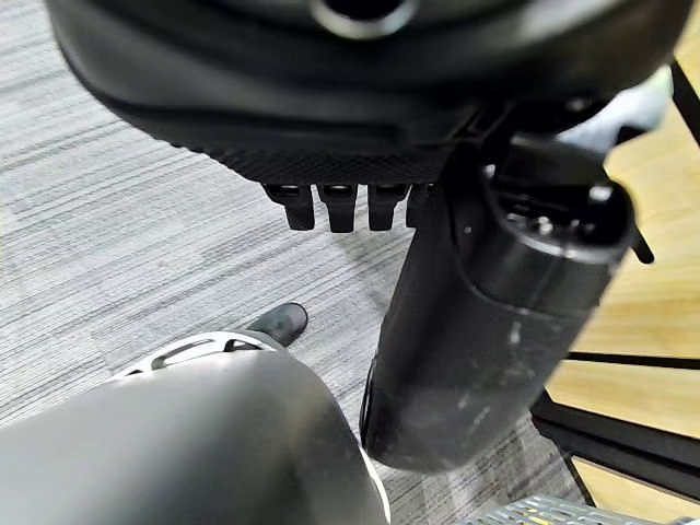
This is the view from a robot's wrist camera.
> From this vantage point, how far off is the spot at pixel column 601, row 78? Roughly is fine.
43 mm
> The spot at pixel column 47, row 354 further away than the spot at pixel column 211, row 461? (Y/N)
Y
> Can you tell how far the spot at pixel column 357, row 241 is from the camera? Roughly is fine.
647 mm
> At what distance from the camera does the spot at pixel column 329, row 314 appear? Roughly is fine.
611 mm
